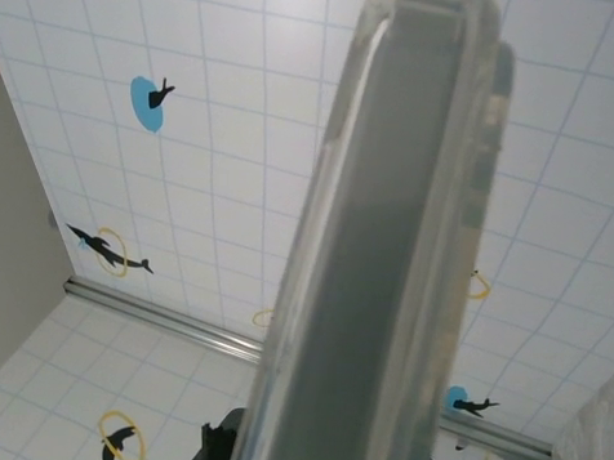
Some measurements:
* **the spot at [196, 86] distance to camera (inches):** 25
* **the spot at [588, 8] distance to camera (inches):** 17
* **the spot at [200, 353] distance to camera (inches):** 37
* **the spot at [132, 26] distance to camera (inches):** 24
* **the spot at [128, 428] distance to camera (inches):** 33
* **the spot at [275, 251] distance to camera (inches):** 30
